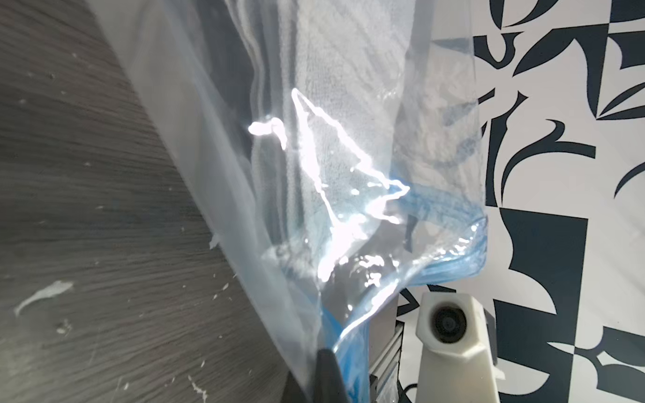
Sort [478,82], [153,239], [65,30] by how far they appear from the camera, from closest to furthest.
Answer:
[65,30], [153,239], [478,82]

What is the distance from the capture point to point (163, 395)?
14.8 cm

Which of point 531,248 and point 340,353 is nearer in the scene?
point 340,353

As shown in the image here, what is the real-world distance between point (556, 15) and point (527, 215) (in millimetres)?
363

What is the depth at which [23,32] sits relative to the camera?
0.282 feet

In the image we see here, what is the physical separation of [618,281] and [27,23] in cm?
75.7

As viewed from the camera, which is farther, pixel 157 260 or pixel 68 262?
pixel 157 260

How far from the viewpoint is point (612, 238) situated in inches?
21.90

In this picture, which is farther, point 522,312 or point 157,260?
point 522,312

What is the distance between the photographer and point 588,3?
59.1cm

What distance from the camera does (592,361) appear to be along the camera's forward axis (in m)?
0.558

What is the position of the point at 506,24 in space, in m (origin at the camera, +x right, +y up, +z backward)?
(0.371, 0.336, -0.647)

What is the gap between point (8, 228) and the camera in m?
0.089

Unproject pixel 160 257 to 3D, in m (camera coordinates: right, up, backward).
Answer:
(-0.072, -0.023, -0.137)

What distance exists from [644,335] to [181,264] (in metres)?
0.715

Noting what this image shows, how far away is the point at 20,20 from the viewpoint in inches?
3.34

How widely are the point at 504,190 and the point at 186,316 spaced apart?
0.638m

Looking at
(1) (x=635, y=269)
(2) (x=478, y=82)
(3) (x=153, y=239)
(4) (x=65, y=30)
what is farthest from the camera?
(2) (x=478, y=82)

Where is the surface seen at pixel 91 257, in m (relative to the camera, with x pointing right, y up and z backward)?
(-0.084, -0.019, -0.111)

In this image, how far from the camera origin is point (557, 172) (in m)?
0.595

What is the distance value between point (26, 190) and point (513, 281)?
0.702 m

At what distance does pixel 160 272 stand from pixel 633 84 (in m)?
0.765

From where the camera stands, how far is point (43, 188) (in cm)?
9.5
